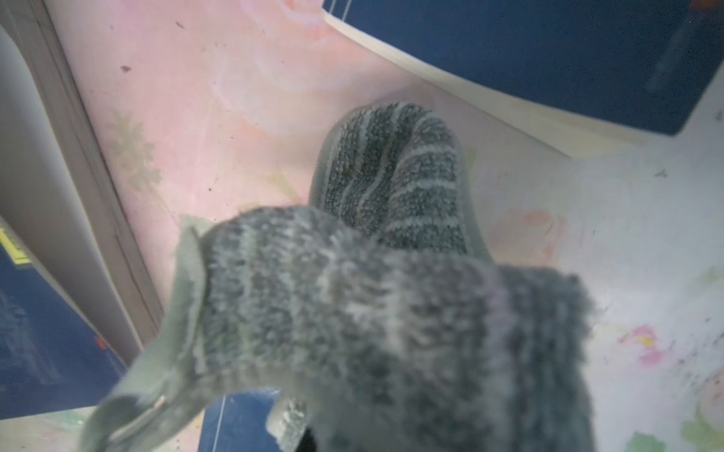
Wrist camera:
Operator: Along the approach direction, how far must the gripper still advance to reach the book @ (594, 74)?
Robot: 4.4cm
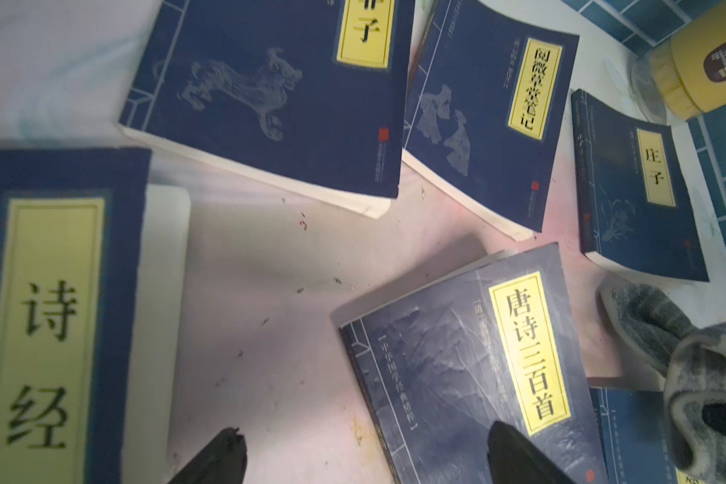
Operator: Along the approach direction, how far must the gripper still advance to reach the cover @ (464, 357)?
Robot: 6.7cm
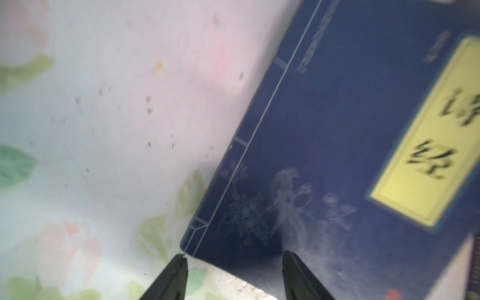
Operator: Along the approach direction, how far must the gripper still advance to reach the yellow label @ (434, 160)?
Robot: 2.2cm
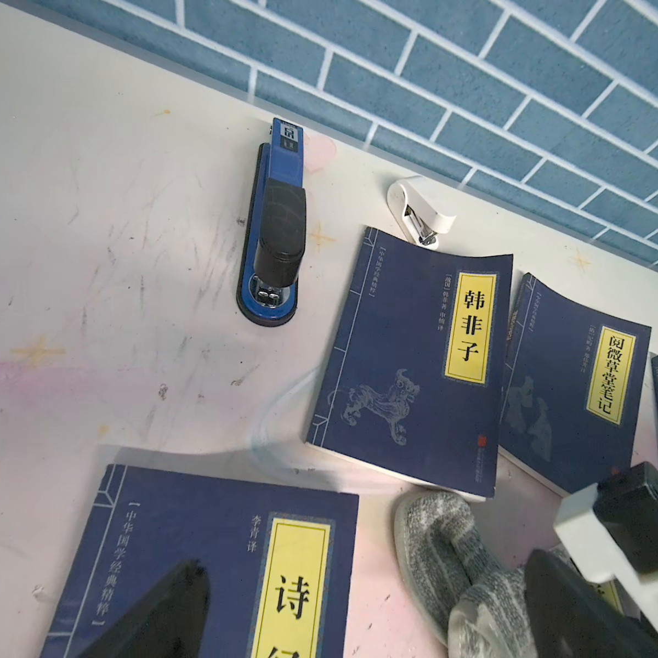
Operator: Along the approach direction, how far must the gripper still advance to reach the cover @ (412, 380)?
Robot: 17.0cm
